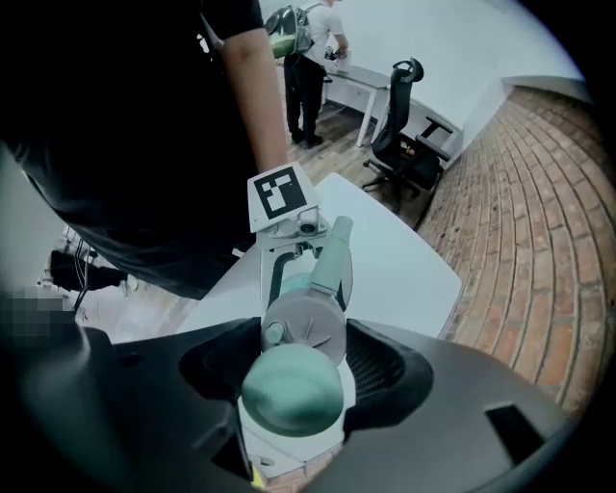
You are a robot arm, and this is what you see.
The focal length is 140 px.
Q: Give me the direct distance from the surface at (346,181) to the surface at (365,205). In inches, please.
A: 4.3 inches
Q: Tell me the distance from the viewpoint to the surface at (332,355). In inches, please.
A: 3.2 inches
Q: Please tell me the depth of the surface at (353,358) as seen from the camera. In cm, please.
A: 7.5 centimeters
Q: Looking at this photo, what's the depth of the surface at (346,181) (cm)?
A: 45.6 centimeters
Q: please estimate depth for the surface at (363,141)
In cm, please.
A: 142.8 centimeters
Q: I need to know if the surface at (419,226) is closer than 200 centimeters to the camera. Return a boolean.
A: True
